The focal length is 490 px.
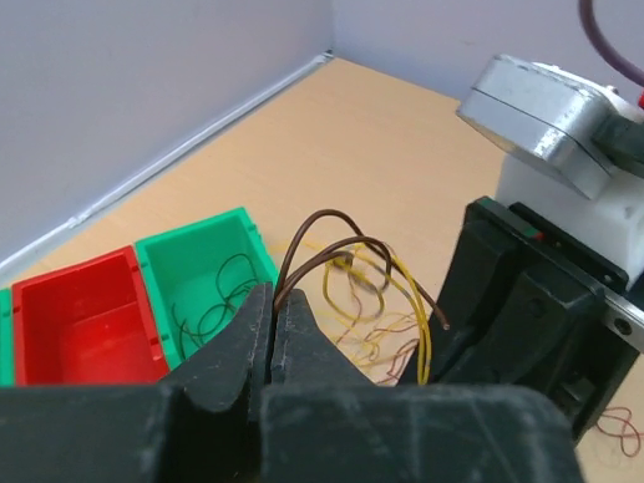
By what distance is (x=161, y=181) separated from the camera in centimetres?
66.9

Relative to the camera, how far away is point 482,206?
0.20 meters

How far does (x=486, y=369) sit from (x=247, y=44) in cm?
67.3

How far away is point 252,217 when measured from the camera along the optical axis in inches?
24.28

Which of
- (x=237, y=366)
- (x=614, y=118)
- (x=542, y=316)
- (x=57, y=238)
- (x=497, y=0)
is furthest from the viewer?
(x=497, y=0)

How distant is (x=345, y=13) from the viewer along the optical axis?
2.793 ft

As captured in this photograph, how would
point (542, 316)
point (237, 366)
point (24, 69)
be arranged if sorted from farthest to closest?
point (24, 69) → point (542, 316) → point (237, 366)

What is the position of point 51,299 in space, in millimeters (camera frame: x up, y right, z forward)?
(-58, -271, 473)

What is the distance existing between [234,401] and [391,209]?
0.57m

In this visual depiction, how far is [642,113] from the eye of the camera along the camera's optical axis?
14.8 cm

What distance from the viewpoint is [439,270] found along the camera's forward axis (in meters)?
0.55

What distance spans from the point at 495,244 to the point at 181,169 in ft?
1.88

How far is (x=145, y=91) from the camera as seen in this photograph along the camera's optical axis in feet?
2.07

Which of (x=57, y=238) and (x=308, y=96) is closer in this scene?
(x=57, y=238)

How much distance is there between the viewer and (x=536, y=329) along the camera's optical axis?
17.3 cm

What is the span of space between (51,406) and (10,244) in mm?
655

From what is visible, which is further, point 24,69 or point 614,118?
point 24,69

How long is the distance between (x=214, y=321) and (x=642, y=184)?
422 mm

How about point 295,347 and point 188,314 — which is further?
point 188,314

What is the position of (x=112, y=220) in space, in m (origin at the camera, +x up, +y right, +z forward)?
(0.027, -0.272, 0.619)

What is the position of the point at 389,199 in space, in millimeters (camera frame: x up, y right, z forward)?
(53, 85, 630)

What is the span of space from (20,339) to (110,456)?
463 millimetres

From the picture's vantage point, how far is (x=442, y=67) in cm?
80.3
